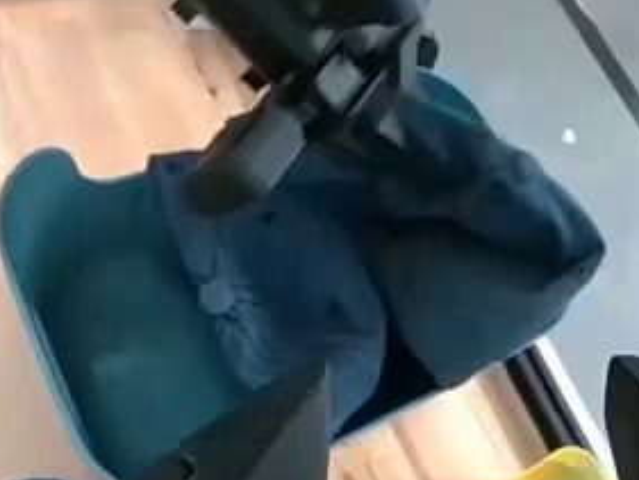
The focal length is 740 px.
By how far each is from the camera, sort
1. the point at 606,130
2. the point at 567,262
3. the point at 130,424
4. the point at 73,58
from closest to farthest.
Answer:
the point at 567,262, the point at 130,424, the point at 73,58, the point at 606,130

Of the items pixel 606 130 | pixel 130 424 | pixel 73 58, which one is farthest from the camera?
pixel 606 130

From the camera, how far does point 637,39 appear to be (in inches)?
83.70

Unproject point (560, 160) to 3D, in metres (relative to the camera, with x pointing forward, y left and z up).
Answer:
(1.812, -0.612, 0.202)

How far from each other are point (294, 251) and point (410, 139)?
0.080 meters

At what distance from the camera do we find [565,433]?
47.4cm

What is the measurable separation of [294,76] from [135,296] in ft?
0.667

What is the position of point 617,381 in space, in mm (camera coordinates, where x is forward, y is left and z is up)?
(96, -41, -19)

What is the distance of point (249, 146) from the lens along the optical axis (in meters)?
0.283

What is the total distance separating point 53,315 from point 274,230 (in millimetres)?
141

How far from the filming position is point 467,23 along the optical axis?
196.4 centimetres

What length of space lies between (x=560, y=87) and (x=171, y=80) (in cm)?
161.5

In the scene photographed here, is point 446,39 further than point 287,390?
Yes

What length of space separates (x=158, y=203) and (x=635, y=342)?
1.462m

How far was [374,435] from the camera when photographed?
459mm

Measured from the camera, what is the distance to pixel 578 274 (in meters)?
0.350

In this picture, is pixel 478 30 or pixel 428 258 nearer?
pixel 428 258

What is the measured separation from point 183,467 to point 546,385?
17.97 inches

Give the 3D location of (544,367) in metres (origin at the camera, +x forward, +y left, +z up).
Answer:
(0.492, -0.156, -0.088)

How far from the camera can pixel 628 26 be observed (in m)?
2.152

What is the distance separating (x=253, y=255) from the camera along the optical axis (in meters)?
0.363

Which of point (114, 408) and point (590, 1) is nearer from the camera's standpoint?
point (114, 408)

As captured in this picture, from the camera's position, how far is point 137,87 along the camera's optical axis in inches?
21.31
